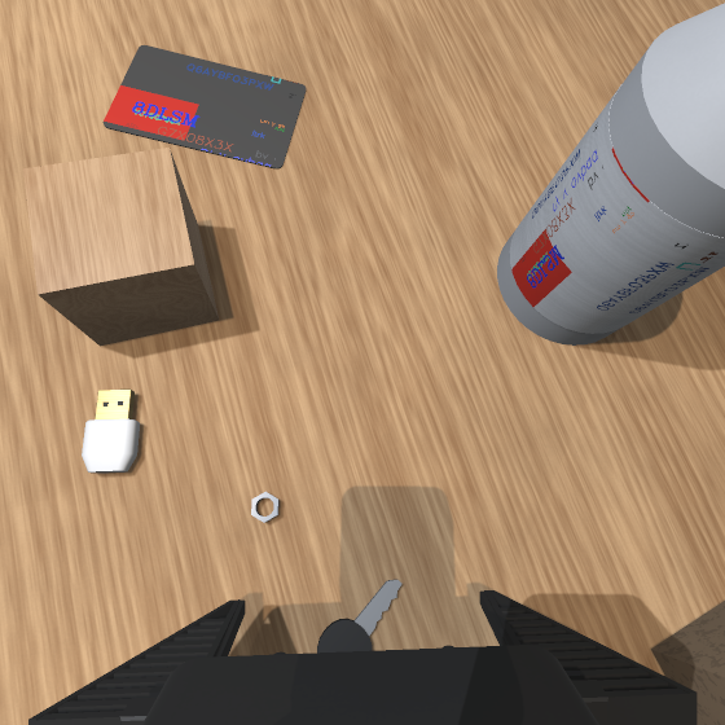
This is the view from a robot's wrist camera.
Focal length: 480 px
> What's the approach-axis offset to the card from the fingertips?
[A] 9.4 cm [B] 5.7 cm [C] 3.5 cm [D] 15.5 cm
A
> The card sits on which side of the fingers, left or right?
[A] left [B] right
A
> Please tell me if, in the camera image, the end effector must shift up or down to be aimed at the key.
[A] down [B] up
A
> How should I move, left or right, to get my gripper in line with the block at pixel <118, 246>?
[A] left [B] right
A
